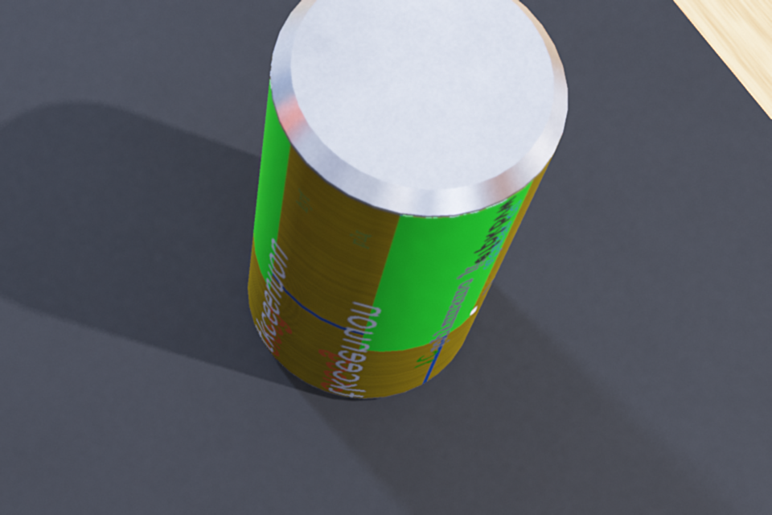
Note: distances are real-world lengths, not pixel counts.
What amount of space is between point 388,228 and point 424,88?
31mm

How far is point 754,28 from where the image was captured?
1.299 meters

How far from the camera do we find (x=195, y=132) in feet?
1.435

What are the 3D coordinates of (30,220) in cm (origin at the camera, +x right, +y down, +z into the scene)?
(-10.4, -1.1, 41.8)

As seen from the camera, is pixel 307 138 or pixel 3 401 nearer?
pixel 307 138

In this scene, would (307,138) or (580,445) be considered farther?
(580,445)

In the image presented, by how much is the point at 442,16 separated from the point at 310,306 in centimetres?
8.3

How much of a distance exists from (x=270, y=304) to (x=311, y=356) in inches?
0.71

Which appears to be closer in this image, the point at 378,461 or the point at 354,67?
the point at 354,67

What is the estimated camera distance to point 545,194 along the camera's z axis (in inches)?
17.49

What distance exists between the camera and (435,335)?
0.370 m

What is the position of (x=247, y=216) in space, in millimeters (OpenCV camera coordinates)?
(-41, -12, 428)

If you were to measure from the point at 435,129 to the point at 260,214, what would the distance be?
6.7cm

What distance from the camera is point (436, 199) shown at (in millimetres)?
300

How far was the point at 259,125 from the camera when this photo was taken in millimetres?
441

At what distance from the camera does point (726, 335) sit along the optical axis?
1.415 feet

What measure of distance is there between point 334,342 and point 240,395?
0.152 ft

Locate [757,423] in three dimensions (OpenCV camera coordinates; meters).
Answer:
(0.109, 0.049, 0.420)

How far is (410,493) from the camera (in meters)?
0.397

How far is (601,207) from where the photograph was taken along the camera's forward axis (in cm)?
44.5

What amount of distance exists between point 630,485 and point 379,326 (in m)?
0.100
